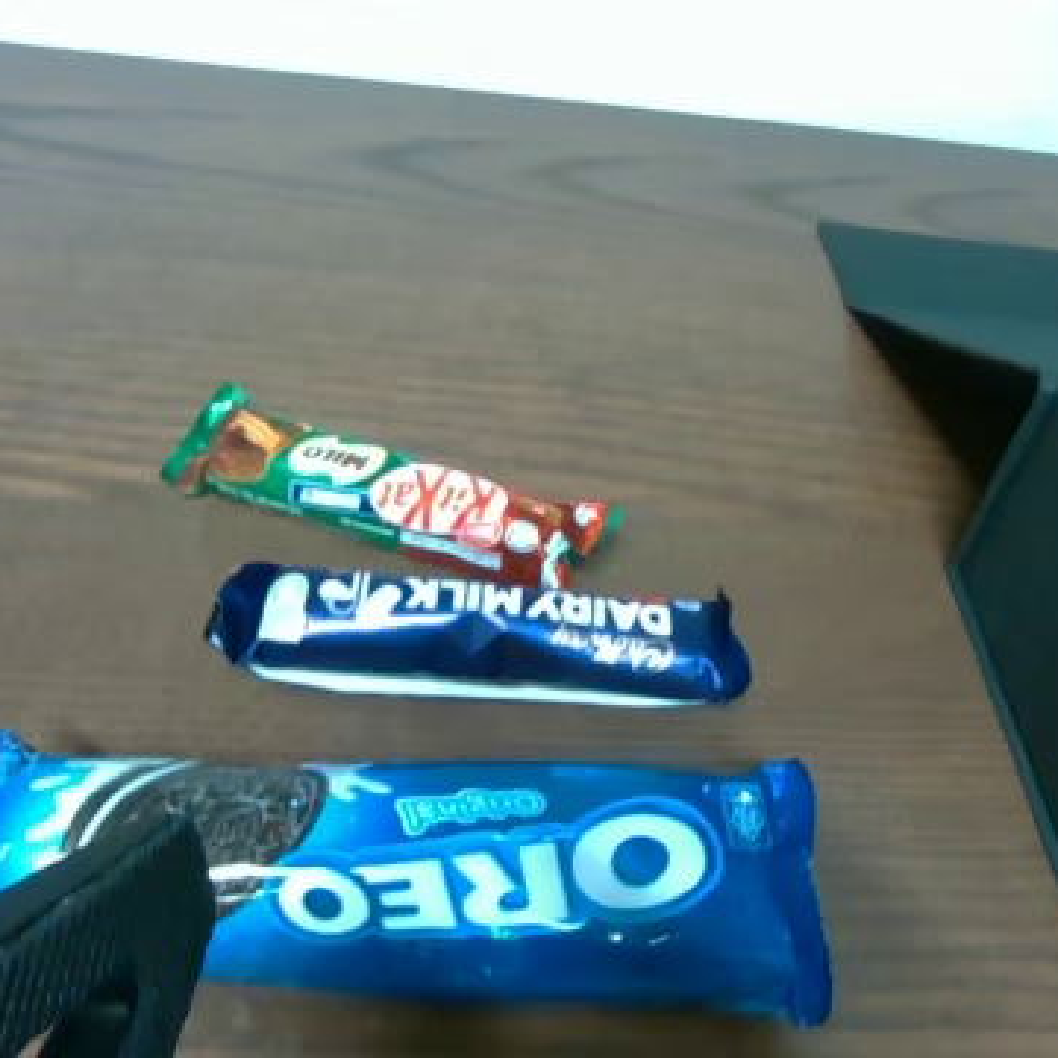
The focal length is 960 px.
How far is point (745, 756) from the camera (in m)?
0.26
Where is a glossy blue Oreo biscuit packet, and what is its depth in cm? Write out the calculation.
Location: (492, 883)
Edges: (390, 994), (399, 765)
Size in the image = √((399 − 390)² + (994 − 765)²) = 229 px
Physical size ≈ 4.4 cm
Distance from the camera = focal length × physical size / size in the image = 960 × 4.4 / 229 = 18.4 cm
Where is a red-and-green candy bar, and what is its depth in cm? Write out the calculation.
Location: (427, 509)
Edges: (190, 431), (582, 557)
Size in the image = √((582 − 190)² + (557 − 431)²) = 412 px
Physical size ≈ 13.1 cm
Distance from the camera = focal length × physical size / size in the image = 960 × 13.1 / 412 = 30.5 cm
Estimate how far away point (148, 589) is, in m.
0.27
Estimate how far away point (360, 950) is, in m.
0.18
